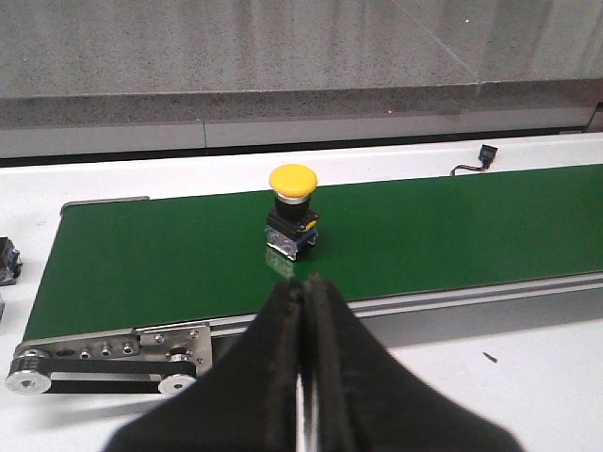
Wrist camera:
Would you mind estimating how wide the yellow domed button located at [294, 181] is, in mm? A rough figure will do. -> about 35 mm
How far away does the yellow domed button located at [294, 181] sit from the point where this was shot, in mm? A rough figure will do. -> about 346 mm
